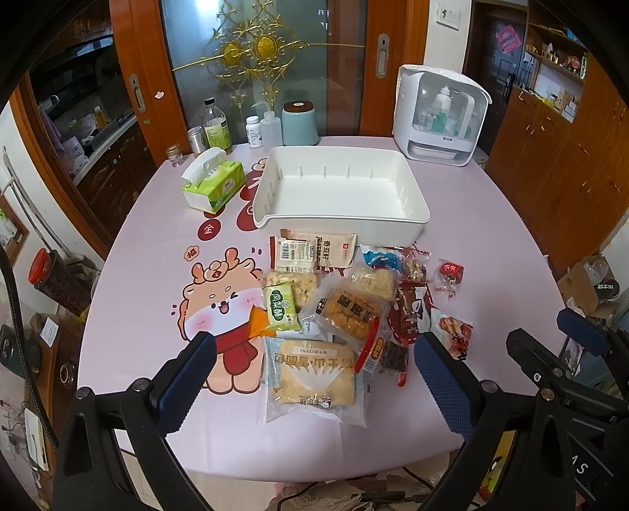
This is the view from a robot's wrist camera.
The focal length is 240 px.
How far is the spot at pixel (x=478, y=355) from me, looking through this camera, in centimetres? Around 32.7 cm.
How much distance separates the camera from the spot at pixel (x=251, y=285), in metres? Approximately 0.416 m.
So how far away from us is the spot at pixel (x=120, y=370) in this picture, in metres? Roughly 0.312 m from the viewpoint.
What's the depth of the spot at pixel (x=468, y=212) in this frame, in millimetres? It's roughly 523 mm from the lens.
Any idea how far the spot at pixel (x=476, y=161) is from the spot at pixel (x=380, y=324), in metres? Around 2.663 m.
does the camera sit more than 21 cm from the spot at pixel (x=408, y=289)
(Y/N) Y
